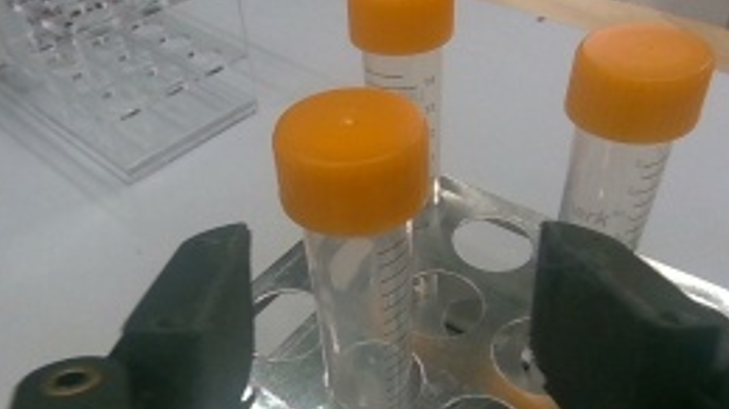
**If a push sent the orange-capped tube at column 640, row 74 sliding toward the orange cap at column 351, row 133, which direction would it head from the camera's viewpoint, left or right?**
Left

**If someone looked at this image through the back of the sheet, on which side of the orange-capped tube would they see the orange cap at column 351, row 133, left or right?**
Right

